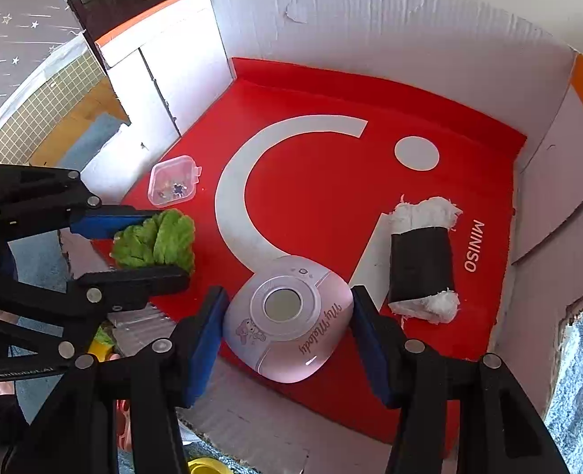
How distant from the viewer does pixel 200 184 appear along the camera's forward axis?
0.604ft

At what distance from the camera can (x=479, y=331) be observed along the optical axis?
0.113m

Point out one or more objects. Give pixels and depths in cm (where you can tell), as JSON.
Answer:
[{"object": "sushi-roll toy", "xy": [422, 262], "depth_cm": 11.8}, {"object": "green fluffy toy", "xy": [158, 240], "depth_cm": 12.8}, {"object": "small clear plastic case", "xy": [174, 180]}, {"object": "open cardboard box", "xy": [377, 26], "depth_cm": 13.4}]

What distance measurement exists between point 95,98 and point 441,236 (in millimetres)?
489

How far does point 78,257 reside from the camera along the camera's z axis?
13.3cm

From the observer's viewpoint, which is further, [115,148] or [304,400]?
[115,148]

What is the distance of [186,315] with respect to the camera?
14.1cm

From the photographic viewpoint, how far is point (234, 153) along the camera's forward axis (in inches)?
7.58

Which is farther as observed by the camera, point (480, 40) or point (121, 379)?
point (480, 40)

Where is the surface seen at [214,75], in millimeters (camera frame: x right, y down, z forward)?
(-71, -146, 214)

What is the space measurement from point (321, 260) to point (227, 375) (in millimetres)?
77

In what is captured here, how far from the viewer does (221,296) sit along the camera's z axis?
0.373ft

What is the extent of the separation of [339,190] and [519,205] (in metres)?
0.119

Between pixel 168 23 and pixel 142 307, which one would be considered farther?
pixel 168 23

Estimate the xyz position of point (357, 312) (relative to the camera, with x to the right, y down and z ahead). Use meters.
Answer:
(0.027, 0.031, 0.108)

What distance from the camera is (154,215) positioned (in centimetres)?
14.1

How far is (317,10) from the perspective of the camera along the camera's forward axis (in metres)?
0.142

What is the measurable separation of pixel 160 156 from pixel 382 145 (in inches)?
6.93
